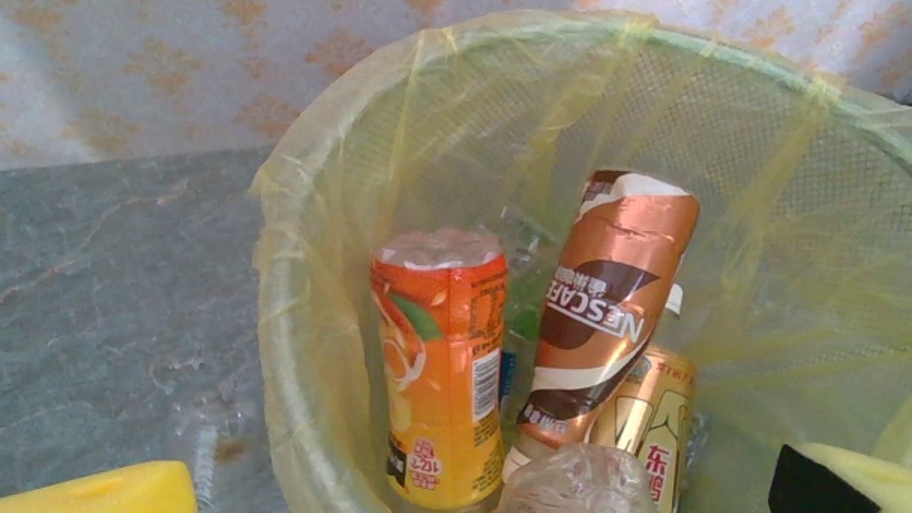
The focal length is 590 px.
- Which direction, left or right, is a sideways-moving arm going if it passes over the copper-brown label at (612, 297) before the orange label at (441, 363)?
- Left.
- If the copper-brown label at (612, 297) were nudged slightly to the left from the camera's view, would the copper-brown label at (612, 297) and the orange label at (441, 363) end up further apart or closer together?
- Closer together.
